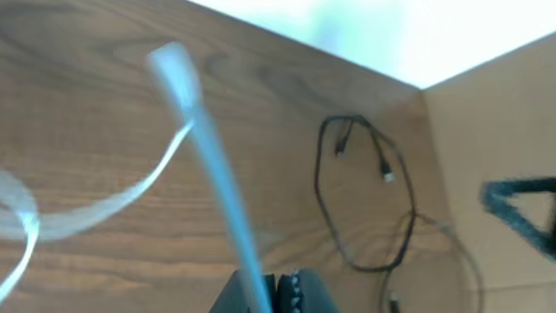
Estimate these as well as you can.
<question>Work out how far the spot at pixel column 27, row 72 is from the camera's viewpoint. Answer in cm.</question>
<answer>about 42.2cm</answer>
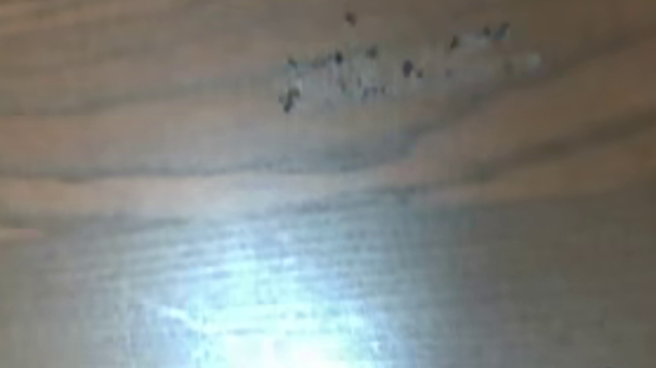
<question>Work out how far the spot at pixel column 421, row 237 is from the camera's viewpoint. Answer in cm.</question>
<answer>about 27.0cm</answer>
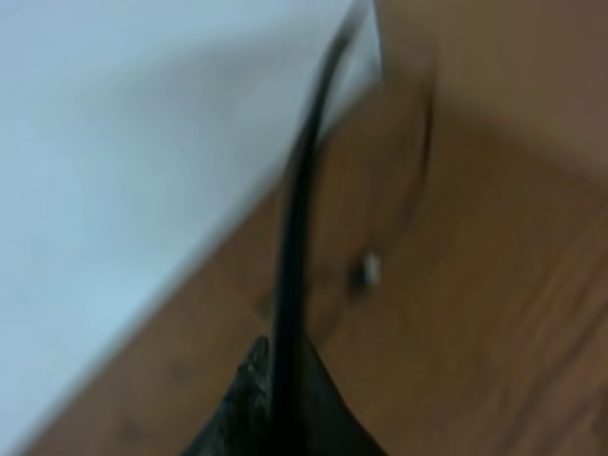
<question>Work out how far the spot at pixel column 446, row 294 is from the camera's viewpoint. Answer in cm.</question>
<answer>about 36.5cm</answer>
